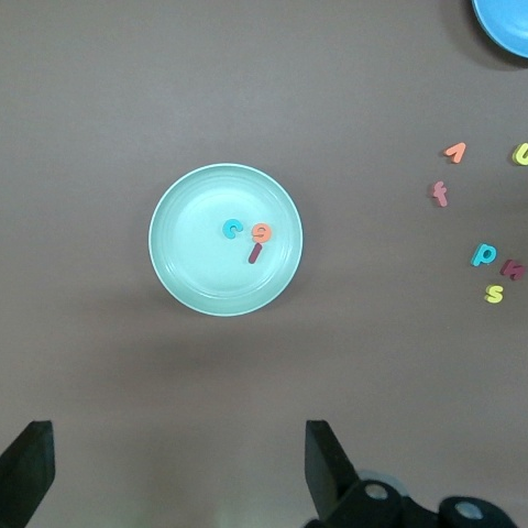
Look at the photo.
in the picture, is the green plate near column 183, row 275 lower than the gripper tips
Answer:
Nope.
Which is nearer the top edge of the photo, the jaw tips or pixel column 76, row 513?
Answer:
The jaw tips.
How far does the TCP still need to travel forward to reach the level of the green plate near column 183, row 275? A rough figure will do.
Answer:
0.41 metres.
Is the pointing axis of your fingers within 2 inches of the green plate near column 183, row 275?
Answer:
Yep.
